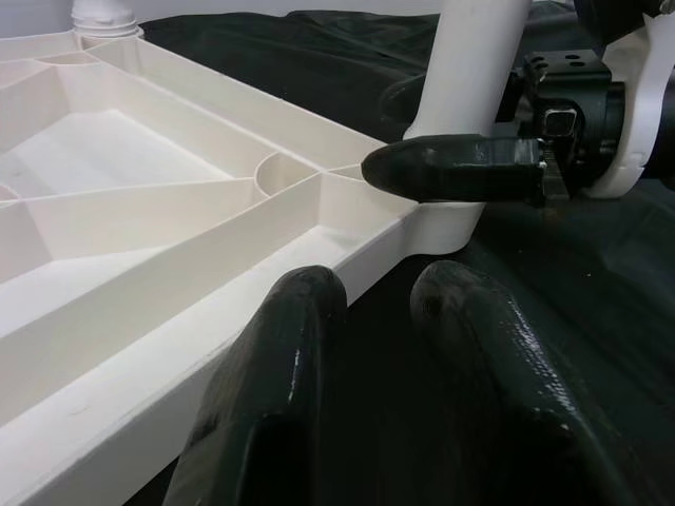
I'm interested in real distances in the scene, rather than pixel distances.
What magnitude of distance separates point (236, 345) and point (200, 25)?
0.547 m

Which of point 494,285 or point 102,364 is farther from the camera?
point 102,364

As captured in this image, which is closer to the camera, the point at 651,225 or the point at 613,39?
the point at 613,39

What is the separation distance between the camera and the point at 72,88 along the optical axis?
316 mm

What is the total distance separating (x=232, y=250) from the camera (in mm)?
200

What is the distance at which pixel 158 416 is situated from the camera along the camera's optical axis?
0.391 feet

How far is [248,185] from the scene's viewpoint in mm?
236

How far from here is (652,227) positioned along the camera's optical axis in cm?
26.1

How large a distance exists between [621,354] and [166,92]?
30.5 centimetres

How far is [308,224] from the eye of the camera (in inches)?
9.12

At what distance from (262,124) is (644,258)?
235 mm

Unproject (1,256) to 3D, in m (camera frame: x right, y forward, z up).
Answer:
(-0.151, 0.189, -0.001)

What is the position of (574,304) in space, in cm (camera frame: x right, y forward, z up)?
(11.5, 20.9, -2.5)

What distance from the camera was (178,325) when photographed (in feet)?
0.603

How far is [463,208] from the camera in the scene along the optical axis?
7.97 inches

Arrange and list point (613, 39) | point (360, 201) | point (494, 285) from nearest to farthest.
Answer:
point (494, 285) < point (613, 39) < point (360, 201)

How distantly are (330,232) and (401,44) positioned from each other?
1.251 ft

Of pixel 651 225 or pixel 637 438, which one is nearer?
pixel 637 438

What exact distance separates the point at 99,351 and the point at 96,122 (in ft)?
0.723

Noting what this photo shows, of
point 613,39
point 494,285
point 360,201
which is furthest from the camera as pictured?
point 360,201

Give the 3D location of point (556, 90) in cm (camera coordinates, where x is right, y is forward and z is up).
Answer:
(8.6, 16.9, 6.5)

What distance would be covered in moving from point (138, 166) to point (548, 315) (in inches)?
9.83

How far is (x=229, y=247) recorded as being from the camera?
7.82 inches
